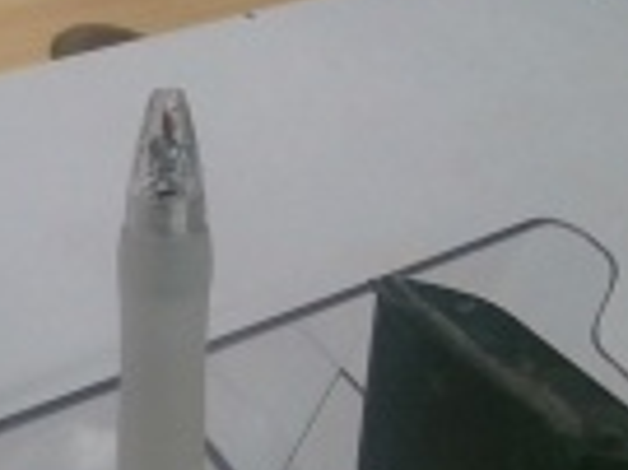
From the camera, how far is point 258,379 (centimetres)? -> roughly 27.9 centimetres
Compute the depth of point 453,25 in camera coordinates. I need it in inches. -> roughly 18.4 inches
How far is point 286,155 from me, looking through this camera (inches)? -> roughly 14.2 inches
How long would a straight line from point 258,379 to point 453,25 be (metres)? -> roughly 0.237 metres
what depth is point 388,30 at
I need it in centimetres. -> roughly 44.9 centimetres
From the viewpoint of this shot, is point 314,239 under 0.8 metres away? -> yes
